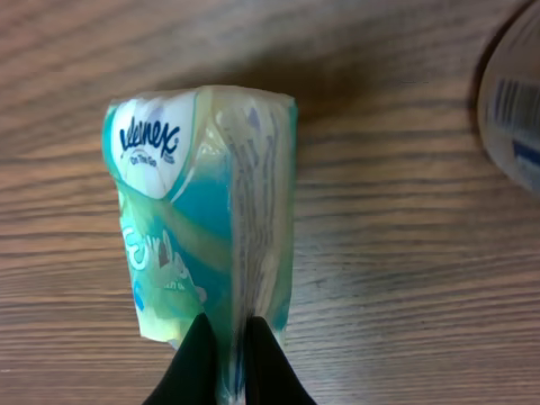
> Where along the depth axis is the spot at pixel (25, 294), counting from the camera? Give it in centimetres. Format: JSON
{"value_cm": 17.1}
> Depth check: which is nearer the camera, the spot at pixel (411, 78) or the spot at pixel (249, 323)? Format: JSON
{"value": "spot at pixel (249, 323)"}
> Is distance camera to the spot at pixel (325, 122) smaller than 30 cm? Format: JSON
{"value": true}
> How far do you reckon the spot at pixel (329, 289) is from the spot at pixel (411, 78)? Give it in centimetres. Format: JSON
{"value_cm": 8.7}
